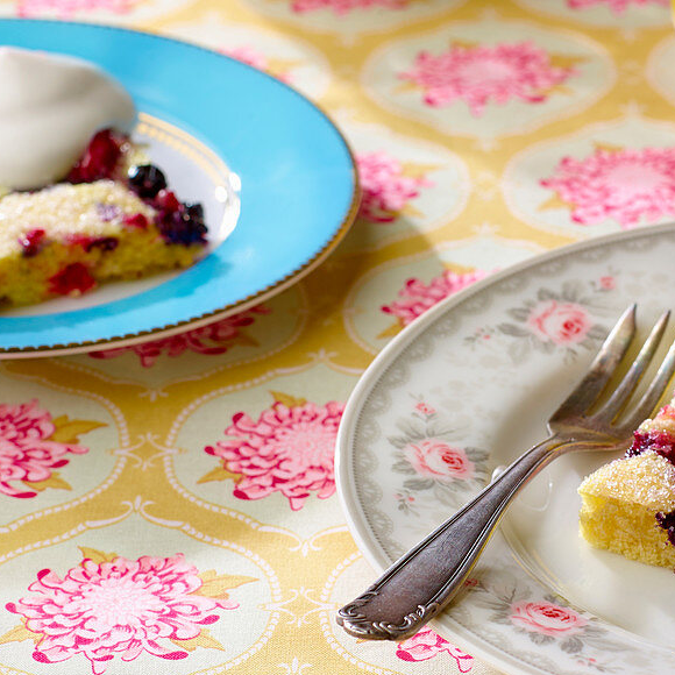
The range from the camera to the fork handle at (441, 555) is 15.9 inches.
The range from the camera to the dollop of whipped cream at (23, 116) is 21.0 inches.
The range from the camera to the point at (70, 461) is 18.4 inches.
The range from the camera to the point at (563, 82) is 24.1 inches.
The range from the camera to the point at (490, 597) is 15.8 inches.
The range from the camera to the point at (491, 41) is 24.9 inches.
